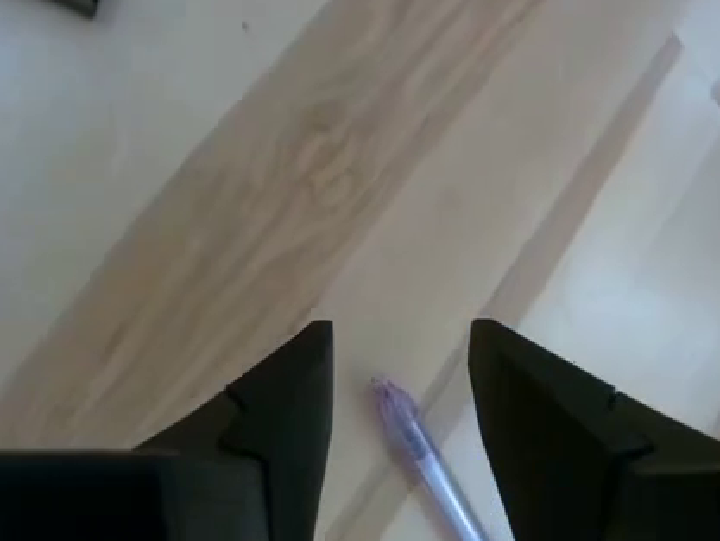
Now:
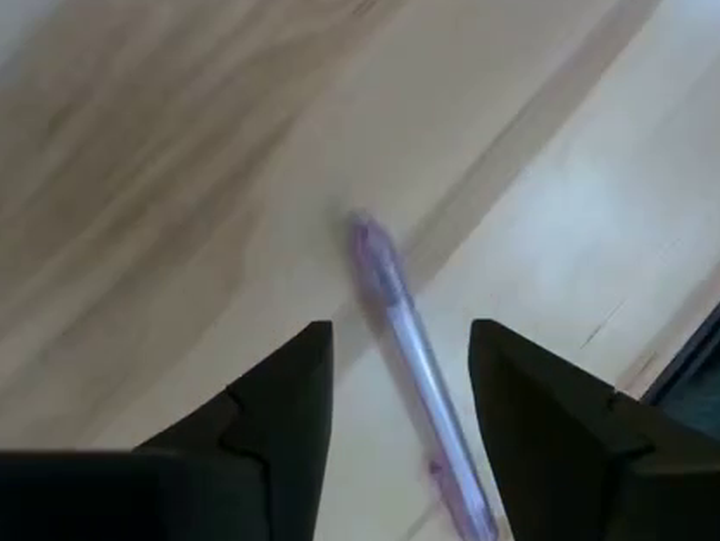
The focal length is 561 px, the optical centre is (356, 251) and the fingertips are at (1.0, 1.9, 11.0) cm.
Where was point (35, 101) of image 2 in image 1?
[101, 321]
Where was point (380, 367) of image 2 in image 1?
[419, 517]
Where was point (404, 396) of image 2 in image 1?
[442, 538]
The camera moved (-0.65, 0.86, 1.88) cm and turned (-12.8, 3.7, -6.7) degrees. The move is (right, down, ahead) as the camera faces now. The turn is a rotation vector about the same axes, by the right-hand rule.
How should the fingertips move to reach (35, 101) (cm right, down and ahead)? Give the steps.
Same point in image 1: (101, 321)
Lens distortion: small
Corrected for the turn = (101, 321) rotated by (12.8, -3.7, 6.7) degrees = (56, 162)
Shift in y = 162 - 101 = 61 px
Pixels from centre = 162 - 251 = -89 px
Depth = (focal length * move down - pixels from centre * move ahead) / shift = (561 * 0.86 - (-89) * 1.88) / 61 = (482.46 - (-167.32)) / 61 = 649.78 / 61 = 10.7 cm
Right of the camera = (x - centre x) * depth / focal length = (35 - 356) * 10.7 / 561 = -6.1 cm
Down from the camera = (y - centre y) * depth / focal length = (101 - 251) * 10.7 / 561 = -2.9 cm
Offset = (right, down, depth) - fingertips = (-6.1, -2.9, 10.7) - (1.0, 1.9, 11.0) = (-7.1, -4.8, -0.3) cm
Between the fingers? no
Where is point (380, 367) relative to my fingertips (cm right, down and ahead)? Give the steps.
Same point in image 1: (419, 517)
Lens distortion: small
Corrected for the turn = (419, 517) rotated by (12.8, -3.7, 6.7) degrees = (357, 379)
Shift in x = 357 - 380 = -23 px
Pixels from centre = 357 - 356 = 1 px
Depth = (focal length * move right - pixels from centre * move ahead) / shift = (561 * (-0.65) - 1 * 1.88) / (-23) = (-364.65 - 1.88) / (-23) = -366.53 / (-23) = 15.9 cm
Right of the camera = (x - centre x) * depth / focal length = (380 - 356) * 15.9 / 561 = 0.7 cm
Down from the camera = (y - centre y) * depth / focal length = (367 - 251) * 15.9 / 561 = 3.3 cm
Offset = (right, down, depth) - fingertips = (0.7, 3.3, 15.9) - (1.0, 1.9, 11.0) = (-0.3, 1.4, 4.9) cm
Between the fingers? no
